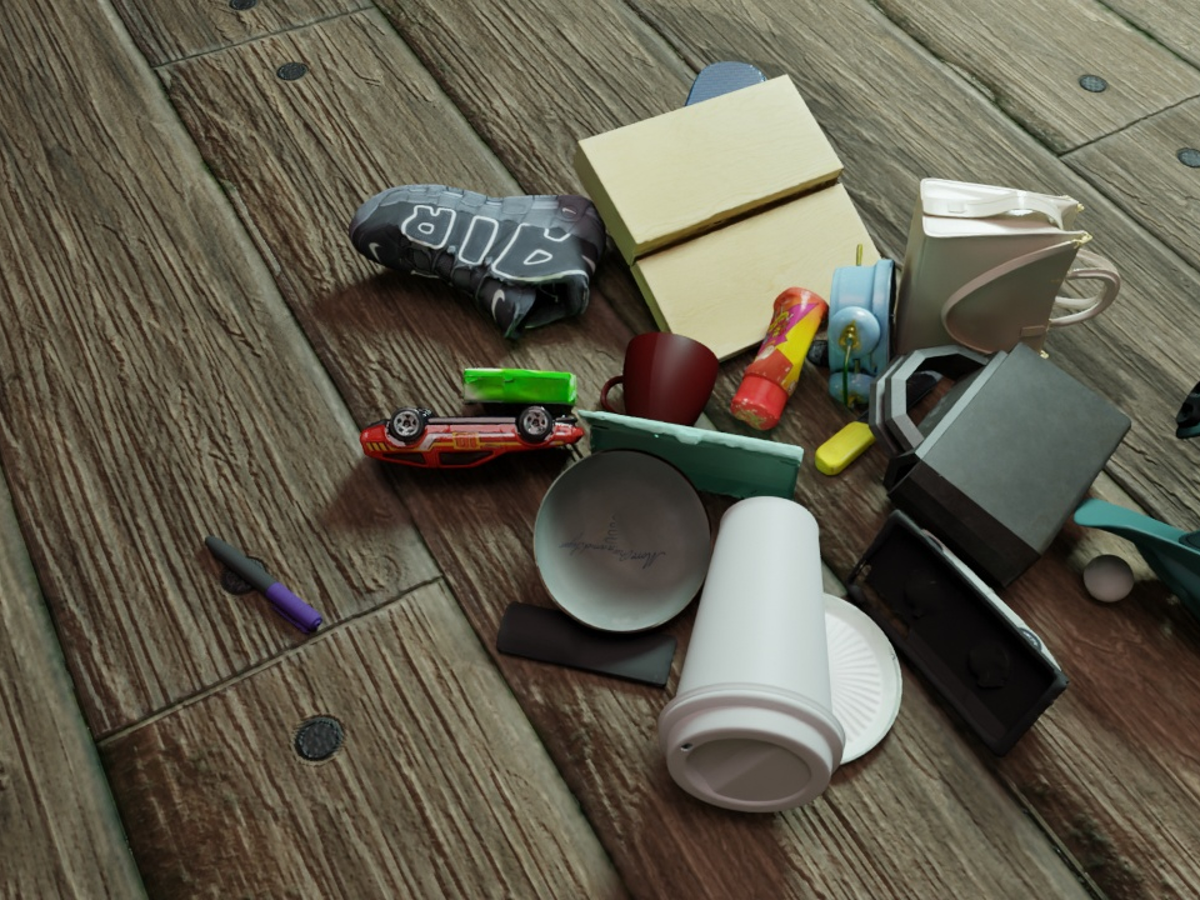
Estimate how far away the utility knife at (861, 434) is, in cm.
108.0
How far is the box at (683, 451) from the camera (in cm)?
97.5
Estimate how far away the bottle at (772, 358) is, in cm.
107.4
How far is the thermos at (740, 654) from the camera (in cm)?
86.1
